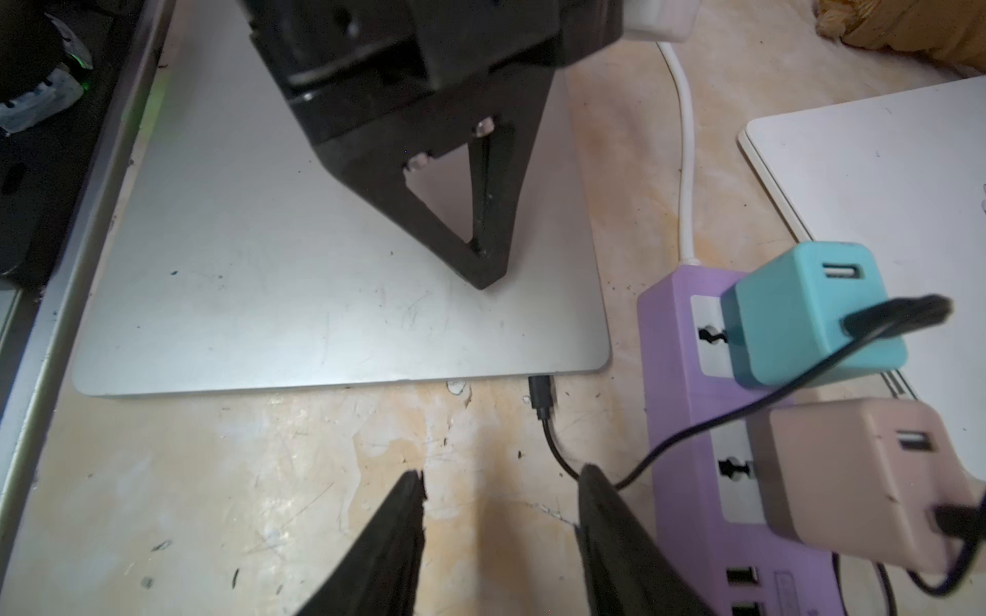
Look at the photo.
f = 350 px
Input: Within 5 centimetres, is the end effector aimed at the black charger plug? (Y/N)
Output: Y.
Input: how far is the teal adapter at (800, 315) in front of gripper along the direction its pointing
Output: About 4.0 centimetres.
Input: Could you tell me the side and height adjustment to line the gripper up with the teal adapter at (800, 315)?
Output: 10.2 centimetres to the right and 3.3 centimetres up in the end effector's frame.
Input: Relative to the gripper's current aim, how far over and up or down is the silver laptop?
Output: Shift 7.8 centimetres to the left and 2.4 centimetres up.
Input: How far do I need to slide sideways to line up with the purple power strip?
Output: Should be 7.8 centimetres to the right.
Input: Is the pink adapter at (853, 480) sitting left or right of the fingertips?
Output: Right, I think.
